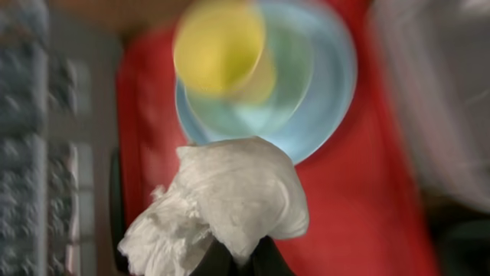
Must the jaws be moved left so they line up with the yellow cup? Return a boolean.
true
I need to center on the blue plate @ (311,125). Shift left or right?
right
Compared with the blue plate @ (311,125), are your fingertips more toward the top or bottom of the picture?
bottom
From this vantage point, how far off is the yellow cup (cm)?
about 18.3 cm
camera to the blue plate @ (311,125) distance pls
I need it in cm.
about 23.2 cm
